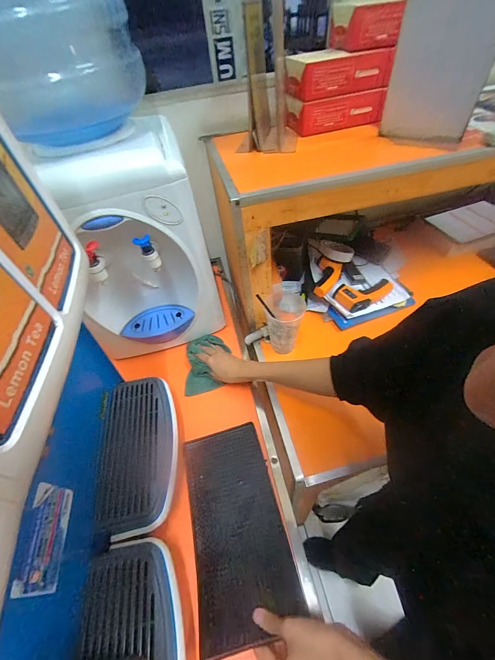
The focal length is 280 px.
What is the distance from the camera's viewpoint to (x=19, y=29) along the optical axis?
0.362m

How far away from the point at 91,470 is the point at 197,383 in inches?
10.00

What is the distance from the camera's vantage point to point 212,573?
0.442 m

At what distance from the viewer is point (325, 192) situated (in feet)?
1.584

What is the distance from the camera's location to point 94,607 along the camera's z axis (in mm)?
357

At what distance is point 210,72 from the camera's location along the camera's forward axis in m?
1.003

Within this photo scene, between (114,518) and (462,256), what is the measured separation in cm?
107.3

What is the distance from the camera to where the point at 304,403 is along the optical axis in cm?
60.2

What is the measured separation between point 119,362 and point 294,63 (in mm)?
760

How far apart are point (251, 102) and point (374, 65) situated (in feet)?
0.866

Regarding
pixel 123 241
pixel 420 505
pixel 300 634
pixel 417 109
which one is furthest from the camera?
pixel 417 109

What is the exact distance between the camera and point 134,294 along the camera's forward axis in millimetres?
613

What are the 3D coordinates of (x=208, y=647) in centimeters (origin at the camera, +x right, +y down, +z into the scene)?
(-5.2, 41.6, 38.3)

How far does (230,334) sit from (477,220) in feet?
2.755

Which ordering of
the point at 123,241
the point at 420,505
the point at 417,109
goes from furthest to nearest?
the point at 417,109 → the point at 123,241 → the point at 420,505

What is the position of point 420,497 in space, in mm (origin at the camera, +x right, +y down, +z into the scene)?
(243, 235, 407)

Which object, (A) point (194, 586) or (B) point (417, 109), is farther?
(B) point (417, 109)

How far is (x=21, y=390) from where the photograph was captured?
0.207m

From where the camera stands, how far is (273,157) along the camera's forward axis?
56.7 centimetres

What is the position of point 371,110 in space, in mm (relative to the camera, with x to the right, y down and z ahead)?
(269, -476, 598)

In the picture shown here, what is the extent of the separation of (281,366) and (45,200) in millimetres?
442

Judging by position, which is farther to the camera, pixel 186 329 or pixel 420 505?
pixel 186 329

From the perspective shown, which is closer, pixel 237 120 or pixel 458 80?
pixel 458 80
